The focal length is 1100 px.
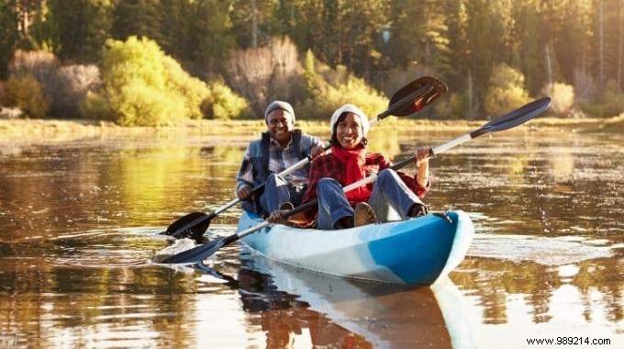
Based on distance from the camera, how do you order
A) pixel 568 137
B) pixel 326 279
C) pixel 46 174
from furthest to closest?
pixel 568 137 → pixel 46 174 → pixel 326 279

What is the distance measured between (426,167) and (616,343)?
8.69ft

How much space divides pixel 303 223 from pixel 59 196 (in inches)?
295

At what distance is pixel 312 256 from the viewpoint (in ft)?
28.4

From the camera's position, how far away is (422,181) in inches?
330

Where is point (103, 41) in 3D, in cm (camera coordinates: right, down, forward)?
(-1223, -777, 6469)

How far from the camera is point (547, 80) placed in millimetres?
72875

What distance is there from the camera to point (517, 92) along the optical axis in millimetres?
64938

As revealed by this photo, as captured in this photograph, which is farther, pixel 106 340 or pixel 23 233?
pixel 23 233

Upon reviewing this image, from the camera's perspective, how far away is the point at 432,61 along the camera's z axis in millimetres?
71188

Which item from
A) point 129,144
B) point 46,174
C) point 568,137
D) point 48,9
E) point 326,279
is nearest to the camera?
point 326,279

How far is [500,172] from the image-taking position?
2078 cm

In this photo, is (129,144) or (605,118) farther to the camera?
(605,118)

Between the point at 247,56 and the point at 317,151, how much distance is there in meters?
50.5

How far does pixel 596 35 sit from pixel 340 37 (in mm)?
18783

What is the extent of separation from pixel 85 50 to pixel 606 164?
46.6m

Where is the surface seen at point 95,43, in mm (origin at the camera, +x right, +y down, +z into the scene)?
(-12657, -7659, 64688)

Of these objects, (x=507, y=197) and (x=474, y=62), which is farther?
(x=474, y=62)

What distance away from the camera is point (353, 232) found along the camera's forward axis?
313 inches

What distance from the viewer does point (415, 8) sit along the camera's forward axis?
2884 inches

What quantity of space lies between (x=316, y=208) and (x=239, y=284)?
1177 mm

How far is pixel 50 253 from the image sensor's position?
9.88 m

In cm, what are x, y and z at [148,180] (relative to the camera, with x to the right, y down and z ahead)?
(-279, 10, 1880)
